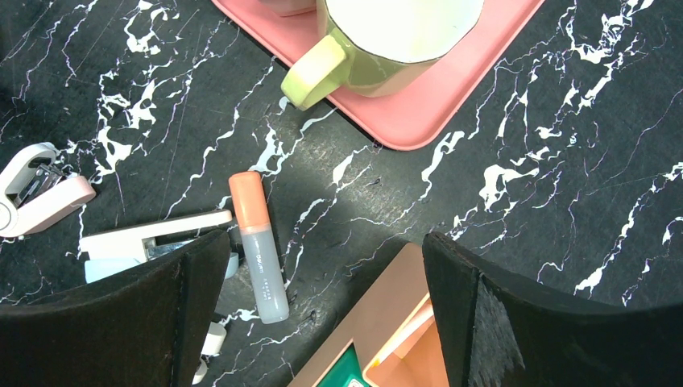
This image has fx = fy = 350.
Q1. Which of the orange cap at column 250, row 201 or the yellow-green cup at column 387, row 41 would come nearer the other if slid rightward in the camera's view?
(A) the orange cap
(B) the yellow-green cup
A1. (A) the orange cap

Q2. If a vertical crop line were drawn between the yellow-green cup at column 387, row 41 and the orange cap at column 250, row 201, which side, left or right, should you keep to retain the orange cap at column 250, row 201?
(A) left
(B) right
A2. (A) left

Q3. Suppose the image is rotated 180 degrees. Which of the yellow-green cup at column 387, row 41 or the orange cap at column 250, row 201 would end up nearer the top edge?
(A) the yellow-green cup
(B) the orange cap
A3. (B) the orange cap

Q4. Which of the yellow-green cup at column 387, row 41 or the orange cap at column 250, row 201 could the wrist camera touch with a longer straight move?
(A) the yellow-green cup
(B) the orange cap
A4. (B) the orange cap

